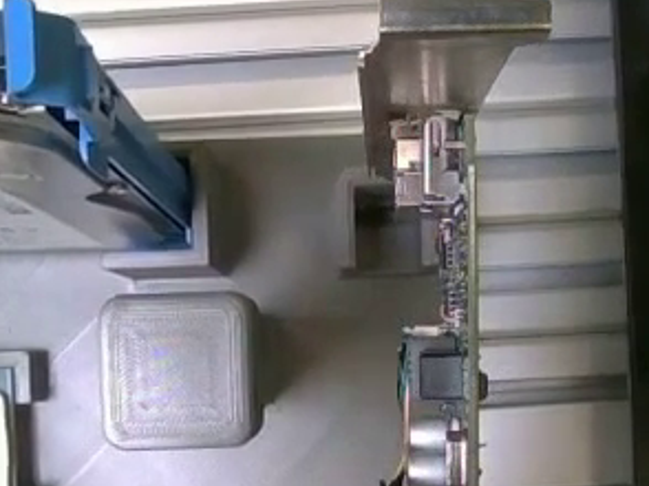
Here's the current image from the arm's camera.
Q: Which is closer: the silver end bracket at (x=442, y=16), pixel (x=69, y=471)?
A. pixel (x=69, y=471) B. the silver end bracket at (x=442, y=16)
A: B. the silver end bracket at (x=442, y=16)
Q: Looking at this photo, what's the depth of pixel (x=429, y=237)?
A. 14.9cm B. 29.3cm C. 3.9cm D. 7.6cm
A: B. 29.3cm
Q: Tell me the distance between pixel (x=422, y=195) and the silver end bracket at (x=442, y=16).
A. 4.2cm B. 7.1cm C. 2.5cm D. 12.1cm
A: A. 4.2cm
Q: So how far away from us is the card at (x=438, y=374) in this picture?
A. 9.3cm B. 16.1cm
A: B. 16.1cm
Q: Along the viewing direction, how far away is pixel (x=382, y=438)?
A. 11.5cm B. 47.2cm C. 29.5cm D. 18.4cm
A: C. 29.5cm
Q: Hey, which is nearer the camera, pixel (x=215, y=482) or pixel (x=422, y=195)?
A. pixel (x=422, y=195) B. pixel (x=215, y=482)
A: A. pixel (x=422, y=195)
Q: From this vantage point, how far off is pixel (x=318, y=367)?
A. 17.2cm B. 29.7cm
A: B. 29.7cm
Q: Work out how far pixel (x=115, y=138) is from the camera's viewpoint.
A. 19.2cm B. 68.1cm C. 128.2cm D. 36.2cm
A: A. 19.2cm
